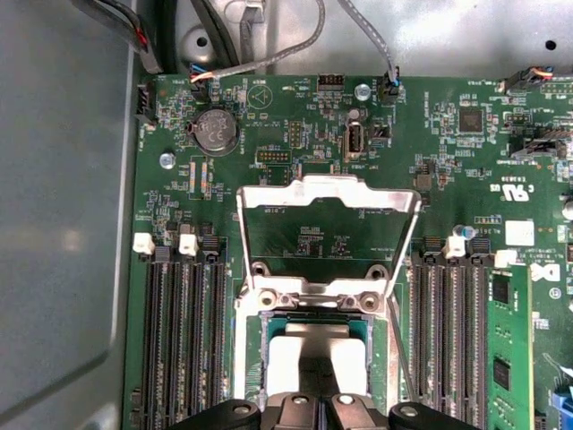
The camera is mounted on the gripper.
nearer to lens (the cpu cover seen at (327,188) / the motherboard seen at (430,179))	the cpu cover
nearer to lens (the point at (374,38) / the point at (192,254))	the point at (374,38)
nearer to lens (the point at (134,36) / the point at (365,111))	the point at (134,36)
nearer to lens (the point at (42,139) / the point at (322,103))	the point at (42,139)
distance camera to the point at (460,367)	6.2 inches
